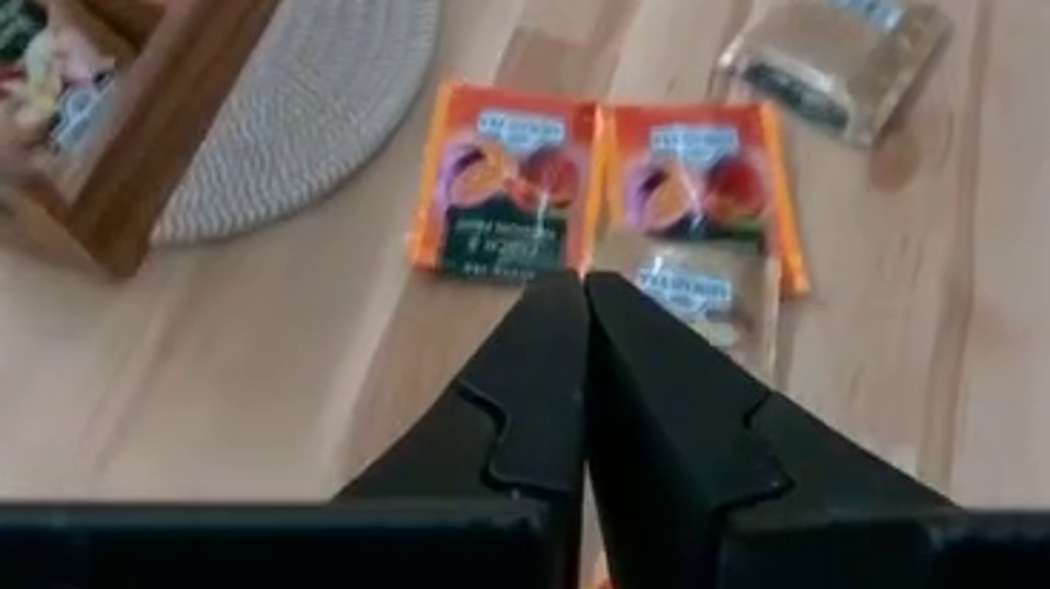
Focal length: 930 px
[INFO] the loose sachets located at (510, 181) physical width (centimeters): 6
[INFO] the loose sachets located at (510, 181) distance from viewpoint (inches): 13
